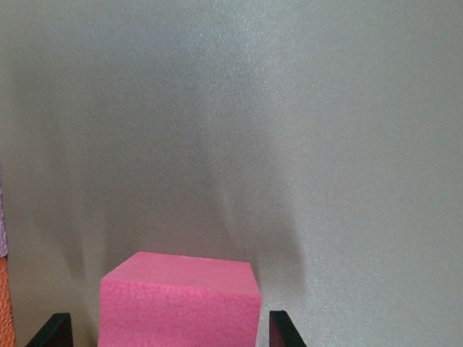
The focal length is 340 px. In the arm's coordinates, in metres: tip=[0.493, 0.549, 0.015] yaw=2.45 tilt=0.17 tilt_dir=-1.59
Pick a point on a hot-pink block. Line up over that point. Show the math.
Hot-pink block: at (178, 324)
Going straight down, the gripper lands at: (171, 317)
Offset right in the image ≈ 0.009 m
Offset up in the image ≈ 0.011 m, ignoring height (the point only appears below the landing spot because of the viewpoint)
Image right, in the arm's axes = (cos(yaw), sin(yaw)) = (cos(2.45), sin(2.45)) = (-0.770, 0.638)
Image up, in the arm's axes = (-sin(yaw), cos(yaw)) = (-0.638, -0.770)
Move = offset right · image right + offset up · image up = 0.009 · (-0.770, 0.638) + 0.011 · (-0.638, -0.770) = (-0.014, -0.003) m
Target = tip + move = (0.493, 0.549) + (-0.014, -0.003) = (0.479, 0.546) m
Length of the move = √((-0.014)² + (-0.003)²) = 0.014 m
Already lined up (within 0.02 m)? 0.014 < 0.02, so yes
